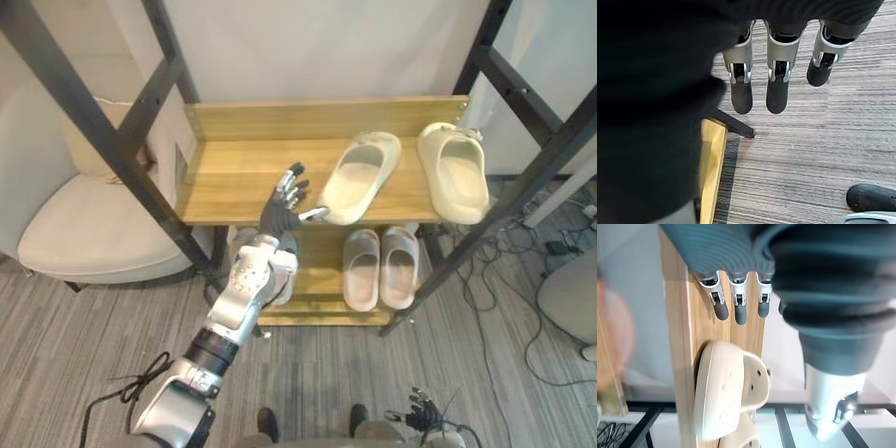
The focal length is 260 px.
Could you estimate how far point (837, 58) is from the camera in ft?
0.441

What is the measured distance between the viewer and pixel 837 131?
556 millimetres

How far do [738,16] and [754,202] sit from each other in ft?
1.945

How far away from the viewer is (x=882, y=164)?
19.63 inches

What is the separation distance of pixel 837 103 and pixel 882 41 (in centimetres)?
17.1

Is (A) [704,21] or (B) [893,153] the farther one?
(B) [893,153]

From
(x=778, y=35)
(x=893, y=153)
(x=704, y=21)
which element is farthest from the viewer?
(x=893, y=153)

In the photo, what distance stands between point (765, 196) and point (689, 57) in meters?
0.585

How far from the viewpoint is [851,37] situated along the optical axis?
0.111m

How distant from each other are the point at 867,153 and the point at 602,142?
1.800ft

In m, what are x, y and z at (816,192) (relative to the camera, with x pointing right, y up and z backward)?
(0.150, -0.173, -0.543)

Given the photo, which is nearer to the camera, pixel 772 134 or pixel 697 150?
pixel 697 150

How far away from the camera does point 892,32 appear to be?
1.838ft

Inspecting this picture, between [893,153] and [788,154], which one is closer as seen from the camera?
[893,153]

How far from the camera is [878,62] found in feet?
1.824

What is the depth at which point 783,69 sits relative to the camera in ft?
0.480

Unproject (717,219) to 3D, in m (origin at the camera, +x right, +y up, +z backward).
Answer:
(-0.070, -0.263, -0.635)

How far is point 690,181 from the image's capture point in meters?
0.061

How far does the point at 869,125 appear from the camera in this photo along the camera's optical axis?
52.9 centimetres

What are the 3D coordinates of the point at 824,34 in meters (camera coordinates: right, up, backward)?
(0.036, 0.035, -0.117)

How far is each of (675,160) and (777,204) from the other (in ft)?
1.844

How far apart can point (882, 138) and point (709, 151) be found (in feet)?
1.207

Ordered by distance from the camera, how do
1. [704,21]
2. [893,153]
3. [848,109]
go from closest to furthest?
[704,21]
[893,153]
[848,109]
